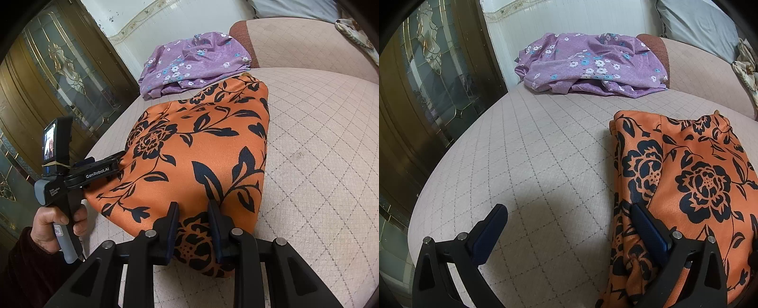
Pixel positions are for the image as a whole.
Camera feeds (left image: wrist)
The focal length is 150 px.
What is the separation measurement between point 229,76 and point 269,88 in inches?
7.34

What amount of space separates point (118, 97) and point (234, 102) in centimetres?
106.3

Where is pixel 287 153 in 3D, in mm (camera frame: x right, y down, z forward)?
(120, -17, 154)

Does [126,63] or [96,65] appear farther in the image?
[126,63]

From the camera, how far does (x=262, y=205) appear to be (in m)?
0.129

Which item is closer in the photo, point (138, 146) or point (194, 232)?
point (194, 232)

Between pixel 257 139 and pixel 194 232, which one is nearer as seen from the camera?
pixel 194 232

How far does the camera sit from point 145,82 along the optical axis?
0.521 m

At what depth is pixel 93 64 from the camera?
0.669m

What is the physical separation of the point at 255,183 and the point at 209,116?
3.99 inches

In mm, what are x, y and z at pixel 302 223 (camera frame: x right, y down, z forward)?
(101, 51, 98)

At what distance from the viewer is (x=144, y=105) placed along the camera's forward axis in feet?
1.737

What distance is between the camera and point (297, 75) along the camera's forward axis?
26.8cm

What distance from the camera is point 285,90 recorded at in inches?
9.30

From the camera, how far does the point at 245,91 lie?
0.641 ft

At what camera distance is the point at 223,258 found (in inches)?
2.43

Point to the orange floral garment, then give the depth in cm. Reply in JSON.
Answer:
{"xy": [201, 152], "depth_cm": 14.2}

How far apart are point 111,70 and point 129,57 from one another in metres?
0.186
